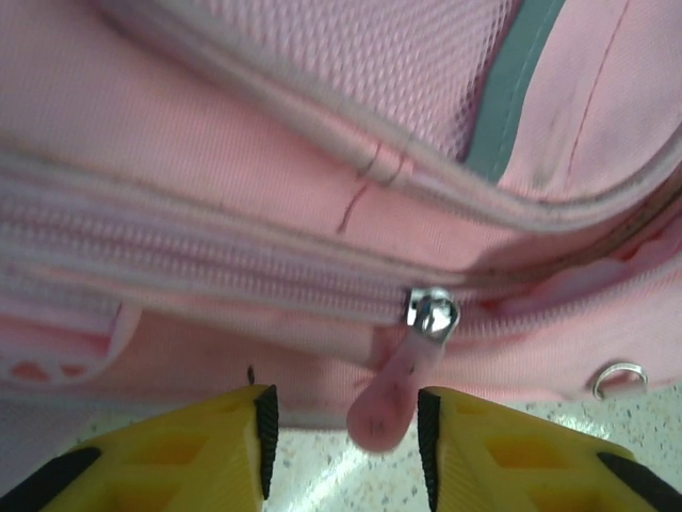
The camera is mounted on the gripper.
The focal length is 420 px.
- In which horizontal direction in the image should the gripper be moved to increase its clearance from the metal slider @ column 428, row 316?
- Left.
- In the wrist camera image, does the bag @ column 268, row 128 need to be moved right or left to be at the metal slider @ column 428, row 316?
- Right.
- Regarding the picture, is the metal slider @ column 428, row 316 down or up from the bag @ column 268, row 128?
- Down.
